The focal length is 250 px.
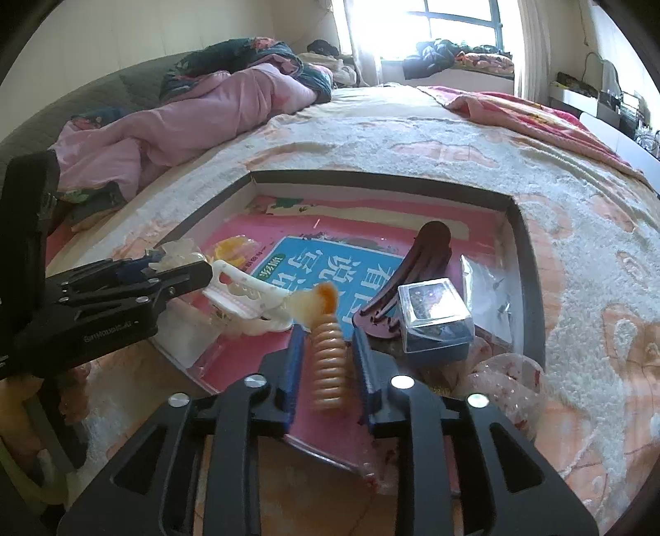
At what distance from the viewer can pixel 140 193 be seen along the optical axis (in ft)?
1.604

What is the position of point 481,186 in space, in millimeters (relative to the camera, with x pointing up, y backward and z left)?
(108, -267, -196)

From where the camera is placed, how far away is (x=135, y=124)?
0.451 meters

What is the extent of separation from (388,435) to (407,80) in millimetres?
2783

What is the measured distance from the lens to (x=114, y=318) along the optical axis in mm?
83

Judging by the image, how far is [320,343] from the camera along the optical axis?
4.86 inches

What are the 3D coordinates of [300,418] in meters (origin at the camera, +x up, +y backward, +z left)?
(-0.072, -0.109, 0.013)

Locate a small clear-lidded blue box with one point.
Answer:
(434, 325)

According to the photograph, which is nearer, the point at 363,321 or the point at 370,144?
the point at 363,321

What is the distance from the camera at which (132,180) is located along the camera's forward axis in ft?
1.609

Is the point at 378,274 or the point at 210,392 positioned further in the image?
the point at 378,274

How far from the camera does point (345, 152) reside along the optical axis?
391mm

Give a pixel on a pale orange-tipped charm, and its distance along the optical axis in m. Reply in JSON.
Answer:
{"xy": [327, 363], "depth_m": 0.113}

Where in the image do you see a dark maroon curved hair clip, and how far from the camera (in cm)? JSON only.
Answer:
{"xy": [417, 264], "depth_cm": 17.1}

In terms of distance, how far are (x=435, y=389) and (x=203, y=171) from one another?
20.75 inches

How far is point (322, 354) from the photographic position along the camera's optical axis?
4.66 inches

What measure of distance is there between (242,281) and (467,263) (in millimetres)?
154

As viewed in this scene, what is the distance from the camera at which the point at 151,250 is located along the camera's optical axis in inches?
7.70

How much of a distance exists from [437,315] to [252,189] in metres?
0.282

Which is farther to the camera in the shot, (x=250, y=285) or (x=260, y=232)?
(x=260, y=232)
